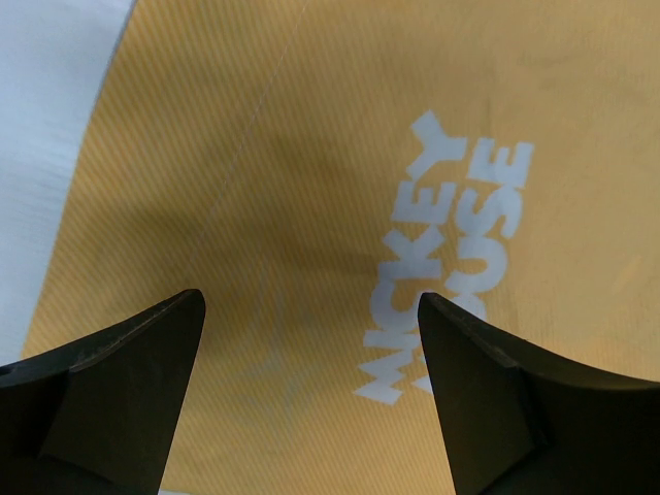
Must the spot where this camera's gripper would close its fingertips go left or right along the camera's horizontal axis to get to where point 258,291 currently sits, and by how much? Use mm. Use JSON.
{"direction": "left", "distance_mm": 20}

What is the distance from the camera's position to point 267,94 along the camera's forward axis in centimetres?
12.9

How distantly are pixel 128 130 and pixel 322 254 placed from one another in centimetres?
7.7

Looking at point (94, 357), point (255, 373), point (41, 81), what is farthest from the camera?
point (255, 373)

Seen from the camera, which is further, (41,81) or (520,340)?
(41,81)

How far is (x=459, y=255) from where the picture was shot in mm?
162

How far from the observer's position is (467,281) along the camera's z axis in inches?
6.60

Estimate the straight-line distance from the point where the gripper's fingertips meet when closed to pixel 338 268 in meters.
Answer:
0.017

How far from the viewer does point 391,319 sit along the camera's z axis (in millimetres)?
169

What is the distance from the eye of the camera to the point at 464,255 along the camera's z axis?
0.162 meters

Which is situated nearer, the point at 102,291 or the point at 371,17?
the point at 371,17

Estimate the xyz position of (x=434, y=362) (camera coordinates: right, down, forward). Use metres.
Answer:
(0.035, 0.035, 0.130)

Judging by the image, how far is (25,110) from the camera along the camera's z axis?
0.401 feet

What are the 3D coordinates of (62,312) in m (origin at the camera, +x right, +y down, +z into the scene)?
(-0.098, 0.022, 0.148)

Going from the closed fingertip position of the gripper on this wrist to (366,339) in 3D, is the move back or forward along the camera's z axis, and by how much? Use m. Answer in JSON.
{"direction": "forward", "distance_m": 0.021}

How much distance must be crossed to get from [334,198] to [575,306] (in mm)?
126

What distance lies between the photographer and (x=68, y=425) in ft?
0.239

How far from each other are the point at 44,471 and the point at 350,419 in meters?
0.138

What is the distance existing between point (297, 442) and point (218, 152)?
13.5 cm

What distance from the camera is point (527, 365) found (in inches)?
3.09

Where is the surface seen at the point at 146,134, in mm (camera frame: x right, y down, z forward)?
(-58, -38, 129)

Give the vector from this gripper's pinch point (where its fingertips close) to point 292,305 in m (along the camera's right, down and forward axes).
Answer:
(-0.008, 0.003, 0.010)

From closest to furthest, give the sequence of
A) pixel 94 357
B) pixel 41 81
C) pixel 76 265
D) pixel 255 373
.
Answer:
1. pixel 94 357
2. pixel 41 81
3. pixel 76 265
4. pixel 255 373

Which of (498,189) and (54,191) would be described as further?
(498,189)

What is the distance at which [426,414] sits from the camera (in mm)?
193

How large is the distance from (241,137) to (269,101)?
0.048 ft

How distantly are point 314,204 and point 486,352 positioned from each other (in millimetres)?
79
